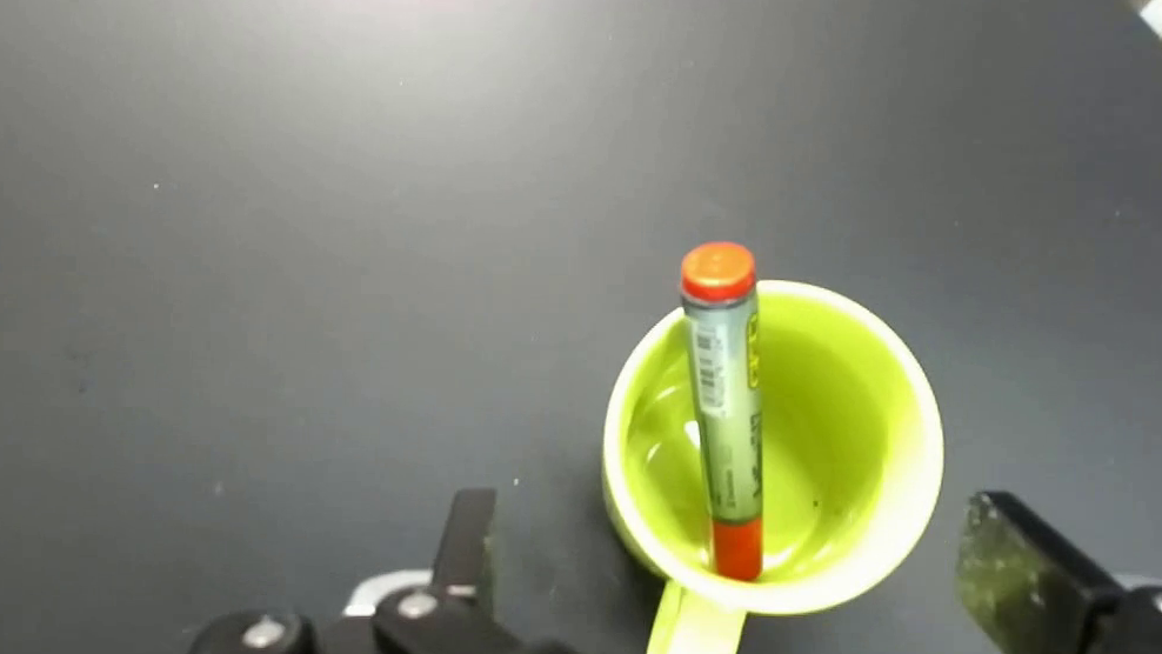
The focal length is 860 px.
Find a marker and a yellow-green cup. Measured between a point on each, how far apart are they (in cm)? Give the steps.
Marker: pixel (716, 265), depth ≈ 20.3 cm
Yellow-green cup: pixel (853, 435), depth ≈ 26.6 cm
Difference across the image ≈ 6.7 cm
Depth difference = 26.6 − 20.3 = 6.3 cm
Straight-line distance = √(difference across the image² + depth difference²) = √(6.7² + 6.3²) = 9.2 cm
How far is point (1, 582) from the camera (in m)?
0.314
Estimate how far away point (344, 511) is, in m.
0.316
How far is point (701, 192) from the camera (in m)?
0.333
